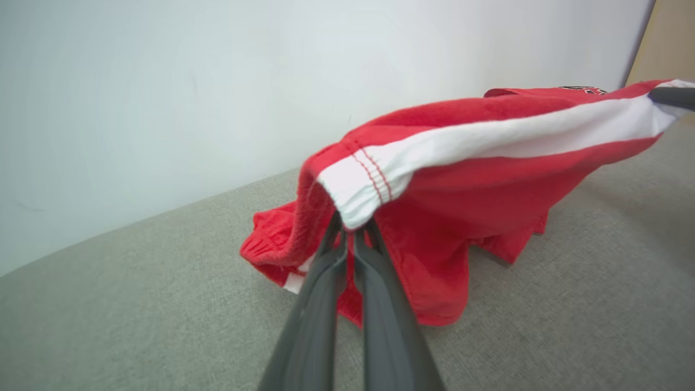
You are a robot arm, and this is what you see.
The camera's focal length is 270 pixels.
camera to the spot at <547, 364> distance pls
approximately 14.6 centimeters
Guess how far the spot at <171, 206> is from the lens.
approximately 47.7 centimeters
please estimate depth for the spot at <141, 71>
approximately 38.5 centimeters
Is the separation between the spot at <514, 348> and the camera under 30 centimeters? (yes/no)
yes
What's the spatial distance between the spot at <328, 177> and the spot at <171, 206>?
approximately 50.4 centimeters
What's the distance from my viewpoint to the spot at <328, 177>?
approximately 8.4 centimeters
